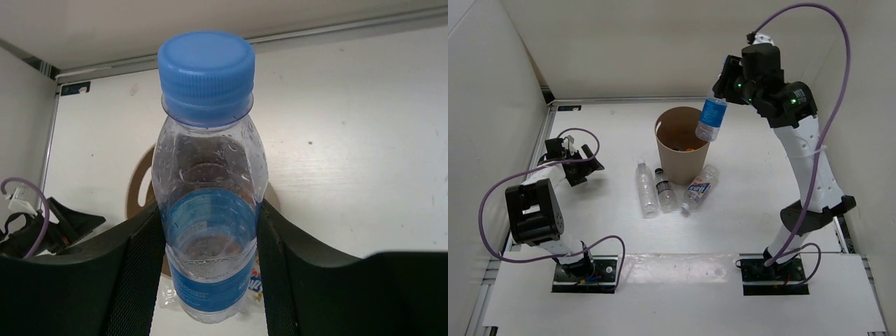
Operator: How far from the bottle @ x=210, y=210 is the spot at pixel x=425, y=174? Report lengths in meters. A rough figure will do.
Robot: Approx. 0.51 meters
Operator: Is the bottle @ x=210, y=210 farther from the camera than the spot at pixel x=56, y=209?
Robot: No
Operator: depth from camera for the spot at pixel x=96, y=187
Report lengths in meters. A rough figure will do.
Robot: Approx. 0.70 meters
